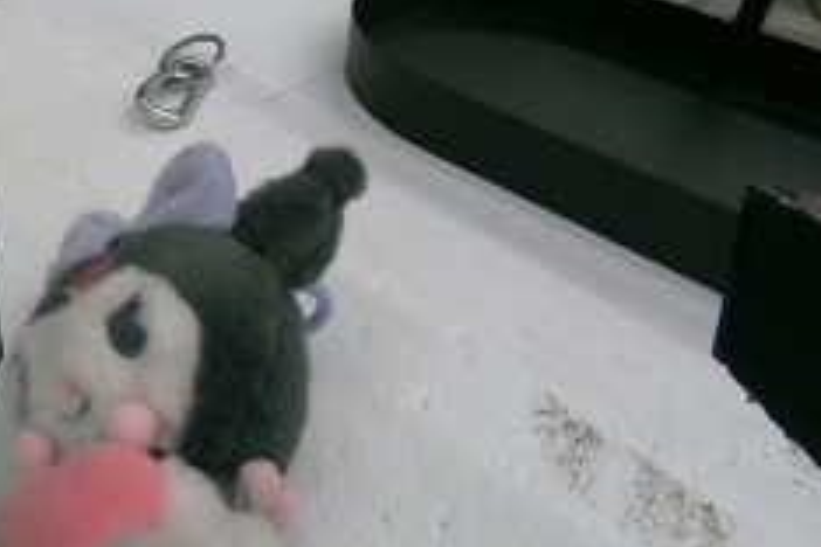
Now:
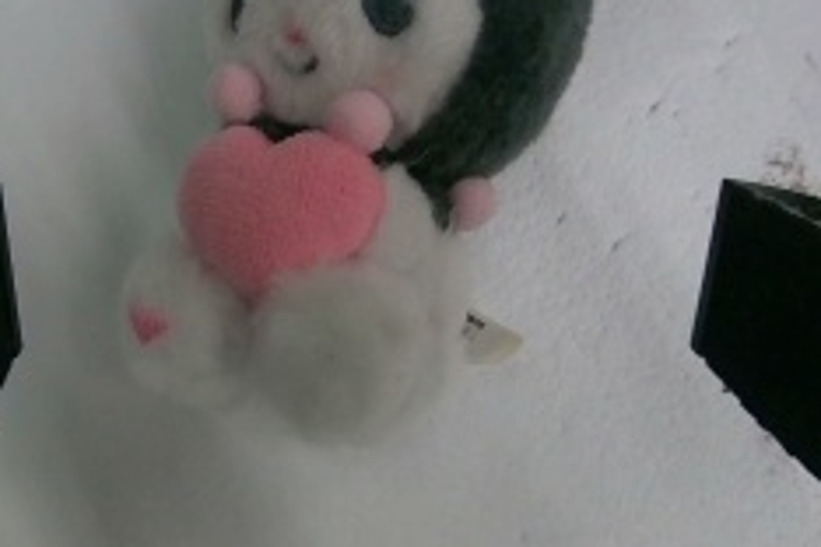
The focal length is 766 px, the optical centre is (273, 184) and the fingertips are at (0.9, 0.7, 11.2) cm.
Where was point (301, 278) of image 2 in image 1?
out of view
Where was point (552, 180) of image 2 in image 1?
[364, 487]
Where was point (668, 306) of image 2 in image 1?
out of view
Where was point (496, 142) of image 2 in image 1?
[256, 419]
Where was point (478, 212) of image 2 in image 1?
[268, 487]
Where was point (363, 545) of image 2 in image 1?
out of view
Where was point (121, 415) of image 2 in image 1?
out of view
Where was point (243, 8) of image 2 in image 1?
[28, 388]
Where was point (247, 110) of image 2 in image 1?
[41, 461]
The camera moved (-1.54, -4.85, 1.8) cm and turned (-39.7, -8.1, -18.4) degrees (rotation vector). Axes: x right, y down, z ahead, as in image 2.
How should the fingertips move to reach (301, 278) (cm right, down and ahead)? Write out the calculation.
Same point in image 1: out of view, so can't triangulate
Depth ≈ 9.9 cm
Right of the camera = (x − centre x) × depth / focal length = (301 − 273) × 9.9 / 766 = 0.4 cm
Down from the camera = (y − centre y) × depth / focal length = (278 − 184) × 9.9 / 766 = 1.2 cm
From the fingertips = (right, down, depth) − fingertips = (0.4, 1.2, 9.9) − (0.9, 0.7, 11.2) = (-0.5, 0.5, -1.3) cm
Would closing now pinch that exact spot? yes
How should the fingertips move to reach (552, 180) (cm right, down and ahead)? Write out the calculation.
Same point in image 1: (364, 487)
Lens distortion: small
With the camera's turn undone = (364, 487) rotated by (39.7, 8.1, 18.4) degrees = (461, -26)
Shift in y = -26 − 180 = -206 px
Pixels from centre = -26 − 184 = -210 px
Depth = (focal length × move down − pixels from centre × move ahead) / shift = (766 × (-4.85) − (-210) × 1.8) / (-206) = (-3715.1 − (-378)) / (-206) = -3337.1 / (-206) = 16.2 cm
Right of the camera = (x − centre x) × depth / focal length = (552 − 273) × 16.2 / 766 = 5.9 cm
Down from the camera = (y − centre y) × depth / focal length = (180 − 184) × 16.2 / 766 = -0.1 cm
From the fingertips = (right, down, depth) − fingertips = (5.9, -0.1, 16.2) − (0.9, 0.7, 11.2) = (5.0, -0.8, 5.0) cm
Would closing now pinch that exact spot? no
